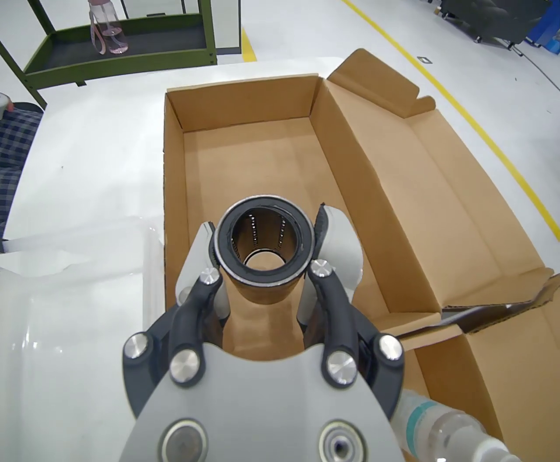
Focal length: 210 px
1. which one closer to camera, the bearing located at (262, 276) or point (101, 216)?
bearing located at (262, 276)
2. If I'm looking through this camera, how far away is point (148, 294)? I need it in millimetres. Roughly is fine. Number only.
135
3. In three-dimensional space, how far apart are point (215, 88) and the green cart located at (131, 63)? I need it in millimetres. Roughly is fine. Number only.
657
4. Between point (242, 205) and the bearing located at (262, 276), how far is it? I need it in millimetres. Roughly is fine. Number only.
40
